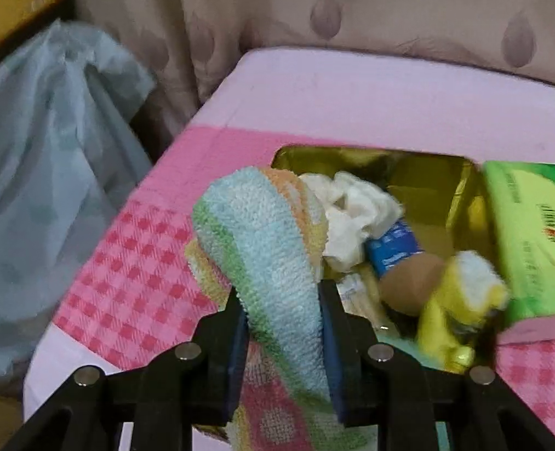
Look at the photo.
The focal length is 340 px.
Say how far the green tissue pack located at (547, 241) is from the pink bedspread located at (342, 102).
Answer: approx. 30.1cm
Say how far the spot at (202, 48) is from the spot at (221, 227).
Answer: approx. 45.9cm
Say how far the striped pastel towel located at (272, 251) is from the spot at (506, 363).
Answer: approx. 20.9cm
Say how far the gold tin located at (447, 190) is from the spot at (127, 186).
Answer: approx. 74.5cm
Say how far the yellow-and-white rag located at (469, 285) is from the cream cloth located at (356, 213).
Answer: approx. 9.8cm
